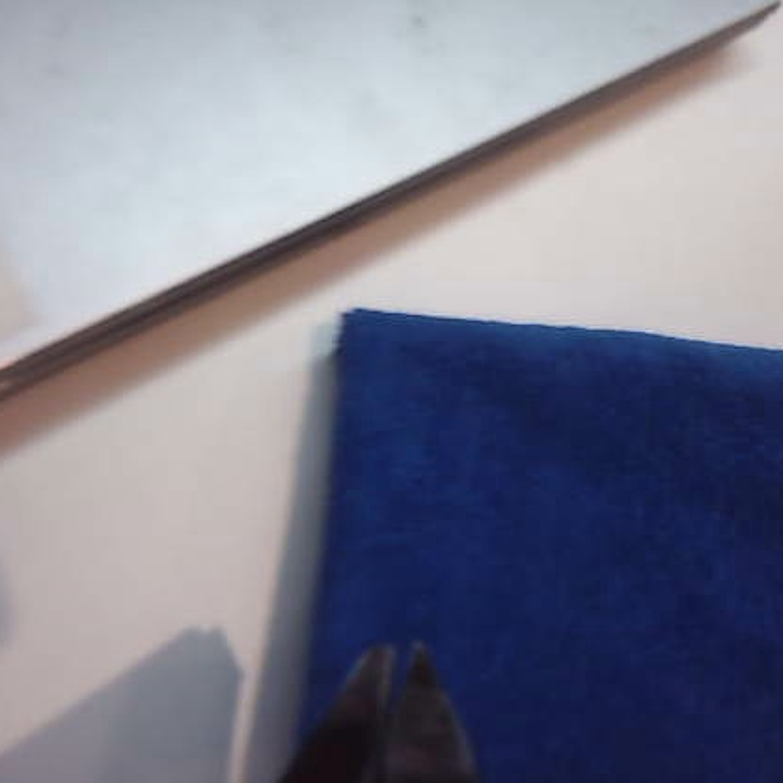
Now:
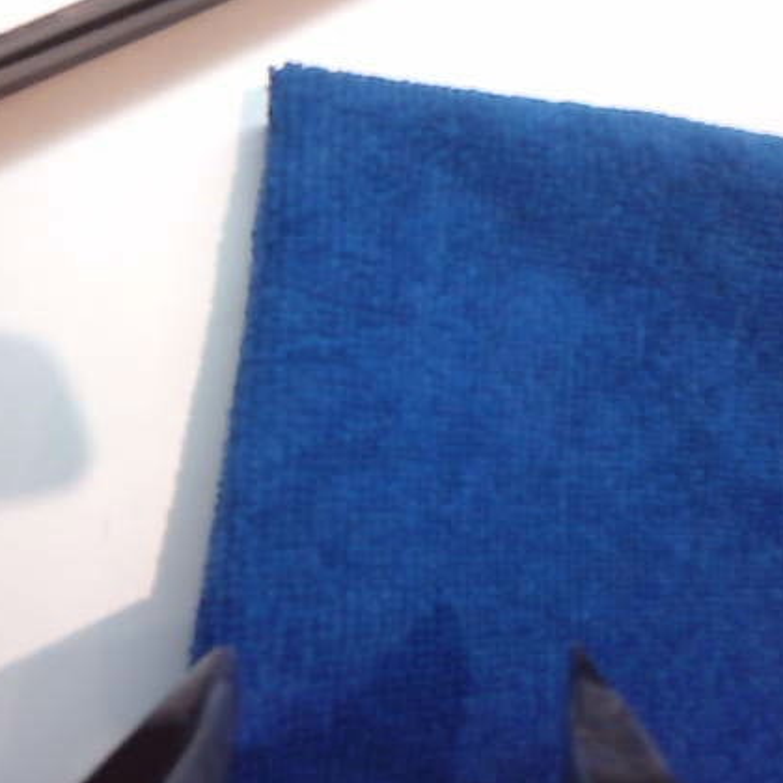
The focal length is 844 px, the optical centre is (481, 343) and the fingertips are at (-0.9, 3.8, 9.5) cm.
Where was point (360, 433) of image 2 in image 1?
[417, 612]
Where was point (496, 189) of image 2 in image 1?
[515, 401]
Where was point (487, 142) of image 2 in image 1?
[508, 364]
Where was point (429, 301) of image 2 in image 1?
[466, 496]
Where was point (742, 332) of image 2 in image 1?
[723, 507]
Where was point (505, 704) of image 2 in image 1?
out of view
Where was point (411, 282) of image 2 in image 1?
[451, 482]
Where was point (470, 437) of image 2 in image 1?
[503, 610]
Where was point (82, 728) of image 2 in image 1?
out of view
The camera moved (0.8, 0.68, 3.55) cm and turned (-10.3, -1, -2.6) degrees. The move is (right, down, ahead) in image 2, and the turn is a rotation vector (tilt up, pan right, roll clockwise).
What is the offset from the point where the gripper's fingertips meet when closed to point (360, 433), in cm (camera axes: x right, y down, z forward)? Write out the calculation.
Match in image 1: (417, 612)
Lens distortion: small
Without the rotation = (417, 612) rotated by (10.3, 1, 2.6) degrees = (426, 449)
Shift in x = 426 - 360 = 66 px
Pixels from centre = 426 - 481 = -55 px
Depth = (focal length · move right - pixels from centre · move ahead) / shift = (844 · 0.8 - (-55) · 3.55) / 66 = (675.2 - (-195.25)) / 66 = 870.45 / 66 = 13.2 cm
Right of the camera = (x - centre x) · depth / focal length = (360 - 481) · 13.2 / 844 = -1.9 cm
Down from the camera = (y - centre y) · depth / focal length = (433 - 343) · 13.2 / 844 = 1.4 cm
Offset = (right, down, depth) - fingertips = (-1.9, 1.4, 13.2) - (-0.9, 3.8, 9.5) = (-1.0, -2.4, 3.7) cm
Would the fingertips close on that exact spot? no
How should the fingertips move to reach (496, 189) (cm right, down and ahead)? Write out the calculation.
Match in image 1: (515, 401)
Lens distortion: small
Without the rotation = (515, 401) rotated by (10.3, 1, 2.6) degrees = (531, 251)
Shift in y = 251 - 189 = 62 px
Pixels from centre = 251 - 343 = -92 px
Depth = (focal length · move down - pixels from centre · move ahead) / shift = (844 · 0.68 - (-92) · 3.55) / 62 = (573.92 - (-326.6)) / 62 = 900.52 / 62 = 14.5 cm
Right of the camera = (x - centre x) · depth / focal length = (496 - 481) · 14.5 / 844 = 0.3 cm
Down from the camera = (y - centre y) · depth / focal length = (189 - 343) · 14.5 / 844 = -2.6 cm
Offset = (right, down, depth) - fingertips = (0.3, -2.6, 14.5) - (-0.9, 3.8, 9.5) = (1.2, -6.4, 5.0) cm
Would the fingertips close on that exact spot? no
